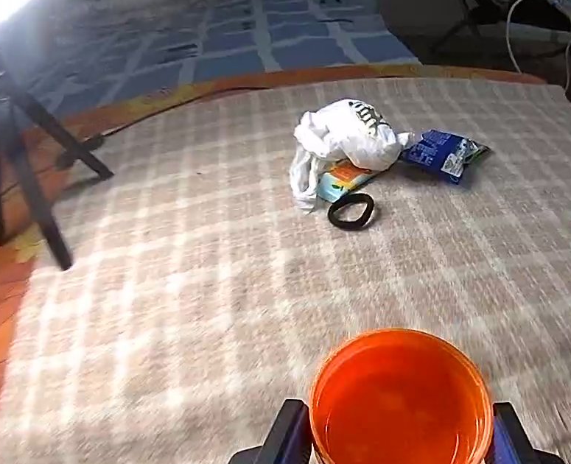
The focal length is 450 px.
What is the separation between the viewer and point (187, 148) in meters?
0.489

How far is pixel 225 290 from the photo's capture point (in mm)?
322

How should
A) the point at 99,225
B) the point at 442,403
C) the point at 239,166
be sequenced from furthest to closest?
1. the point at 239,166
2. the point at 99,225
3. the point at 442,403

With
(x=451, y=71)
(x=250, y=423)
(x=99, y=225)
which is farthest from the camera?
(x=451, y=71)

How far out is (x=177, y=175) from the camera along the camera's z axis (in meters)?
0.450

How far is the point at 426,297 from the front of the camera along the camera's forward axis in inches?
11.61

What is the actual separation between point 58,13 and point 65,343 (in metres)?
1.336

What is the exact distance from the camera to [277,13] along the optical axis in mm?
1096

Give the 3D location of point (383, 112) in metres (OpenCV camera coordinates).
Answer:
(0.109, -0.142, 0.513)

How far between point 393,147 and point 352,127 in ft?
0.134

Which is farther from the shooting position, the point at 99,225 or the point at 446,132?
the point at 446,132

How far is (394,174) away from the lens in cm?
41.0

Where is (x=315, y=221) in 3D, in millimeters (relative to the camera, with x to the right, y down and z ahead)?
(24, -9, 368)

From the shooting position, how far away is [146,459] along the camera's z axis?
0.763 ft

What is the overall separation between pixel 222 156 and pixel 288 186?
9.6cm

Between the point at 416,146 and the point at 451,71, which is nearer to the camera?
the point at 416,146

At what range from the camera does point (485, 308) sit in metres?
0.282

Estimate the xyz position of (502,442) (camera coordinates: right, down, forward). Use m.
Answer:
(0.047, 0.047, 0.085)

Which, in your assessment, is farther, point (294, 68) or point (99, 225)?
point (294, 68)

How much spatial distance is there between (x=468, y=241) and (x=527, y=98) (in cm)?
34.5

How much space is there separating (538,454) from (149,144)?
0.508 m

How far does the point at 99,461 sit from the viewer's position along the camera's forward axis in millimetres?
233

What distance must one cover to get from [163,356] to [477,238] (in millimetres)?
249
